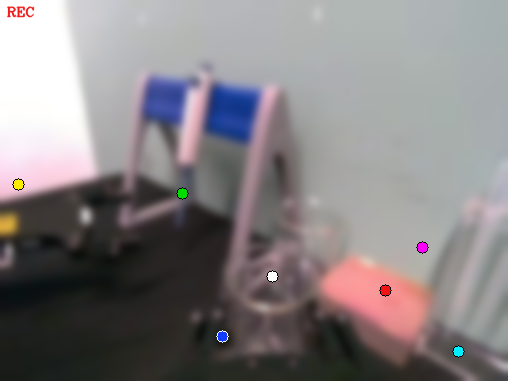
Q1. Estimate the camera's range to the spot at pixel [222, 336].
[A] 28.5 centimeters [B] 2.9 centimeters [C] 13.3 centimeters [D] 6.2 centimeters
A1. C

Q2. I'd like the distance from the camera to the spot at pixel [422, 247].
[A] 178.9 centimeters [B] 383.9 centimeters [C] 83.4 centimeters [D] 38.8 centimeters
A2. D

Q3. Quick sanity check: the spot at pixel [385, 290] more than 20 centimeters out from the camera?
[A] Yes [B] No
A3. A

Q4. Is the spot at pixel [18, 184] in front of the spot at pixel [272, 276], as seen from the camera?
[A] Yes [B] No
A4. B

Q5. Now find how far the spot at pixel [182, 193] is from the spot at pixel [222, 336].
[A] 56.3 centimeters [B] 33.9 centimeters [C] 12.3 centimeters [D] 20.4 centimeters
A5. B

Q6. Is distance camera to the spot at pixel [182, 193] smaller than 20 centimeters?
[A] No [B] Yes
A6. A

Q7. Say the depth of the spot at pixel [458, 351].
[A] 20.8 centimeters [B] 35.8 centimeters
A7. B

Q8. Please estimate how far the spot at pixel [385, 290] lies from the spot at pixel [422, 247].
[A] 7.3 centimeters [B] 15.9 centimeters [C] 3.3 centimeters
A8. A

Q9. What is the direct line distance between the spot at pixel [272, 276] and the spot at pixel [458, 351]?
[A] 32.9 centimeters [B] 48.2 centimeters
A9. A

